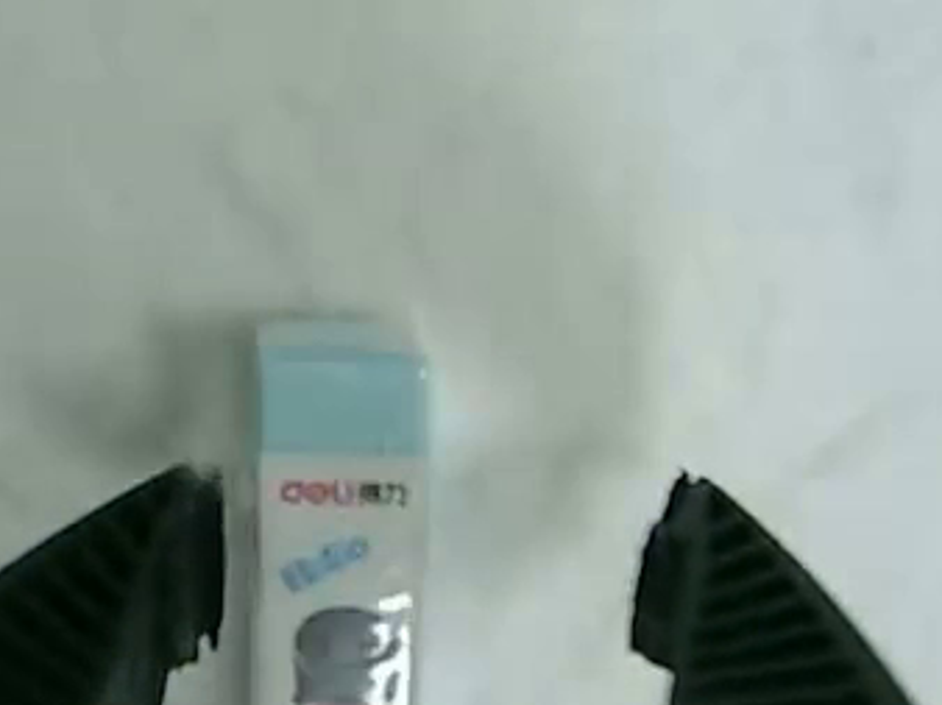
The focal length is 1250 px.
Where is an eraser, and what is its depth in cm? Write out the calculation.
Pixel: (344, 385)
Edge pixels: (253, 624), (415, 626)
Apparent size = sqrt((415 - 253)**2 + (626 - 624)**2) = 162 px
Physical size ~ 1.7 cm
Depth = focal length * physical size / apparent size = 1250 * 1.7 / 162 = 13.1 cm
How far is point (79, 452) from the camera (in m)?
0.144
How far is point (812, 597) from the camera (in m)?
0.111
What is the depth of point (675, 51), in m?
0.136
